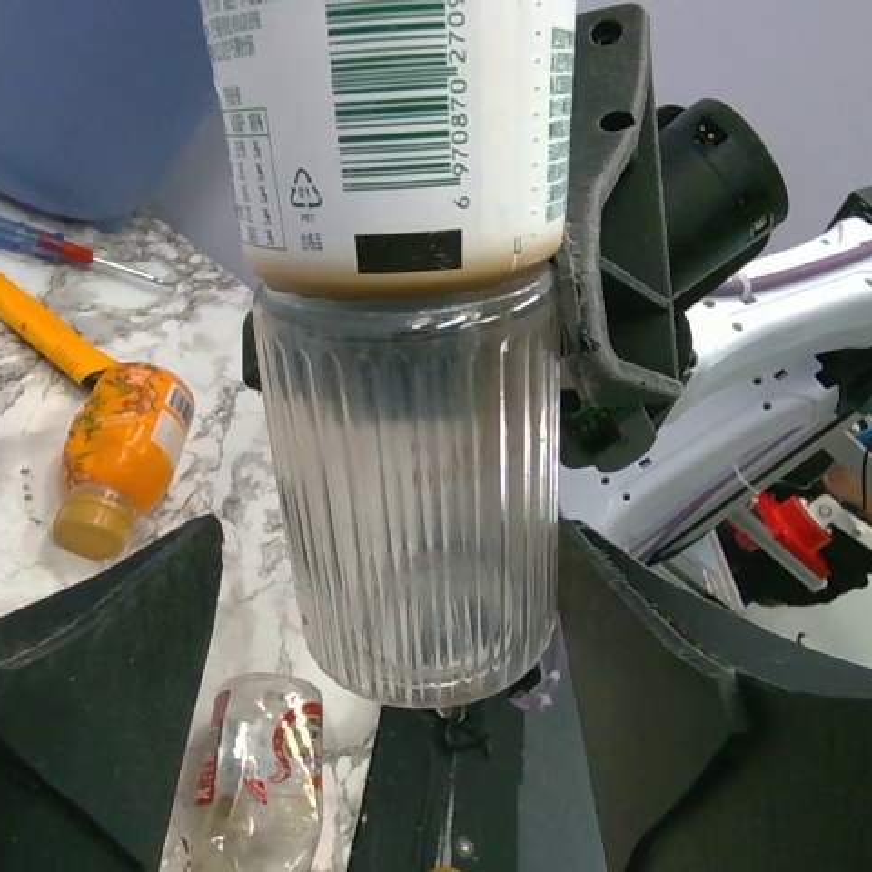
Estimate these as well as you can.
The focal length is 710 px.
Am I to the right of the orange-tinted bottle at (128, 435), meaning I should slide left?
Yep.
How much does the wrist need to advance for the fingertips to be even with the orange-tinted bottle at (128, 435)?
Something like 189mm.
